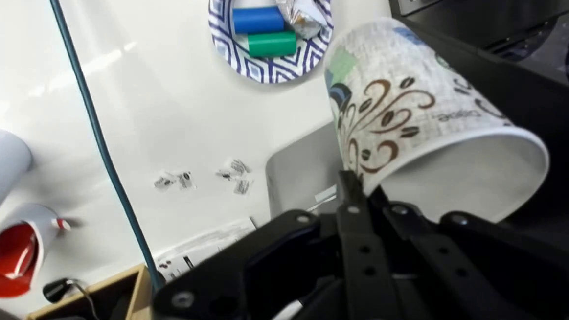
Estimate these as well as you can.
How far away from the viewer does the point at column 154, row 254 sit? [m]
0.627 meters
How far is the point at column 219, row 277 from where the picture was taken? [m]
0.093 meters
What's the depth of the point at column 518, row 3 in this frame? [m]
0.449 meters
